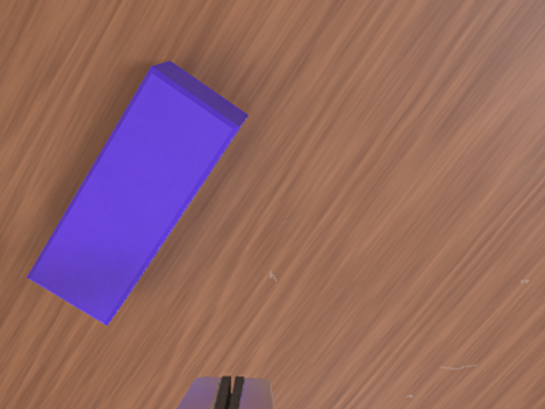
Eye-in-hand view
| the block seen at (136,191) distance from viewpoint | 17.7cm |
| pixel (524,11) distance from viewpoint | 17.5cm |
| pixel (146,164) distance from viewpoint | 17.5cm |
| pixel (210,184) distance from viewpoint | 19.9cm |
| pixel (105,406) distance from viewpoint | 23.0cm |
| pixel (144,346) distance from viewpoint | 22.0cm |
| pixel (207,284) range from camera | 21.0cm |
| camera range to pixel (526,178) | 18.9cm |
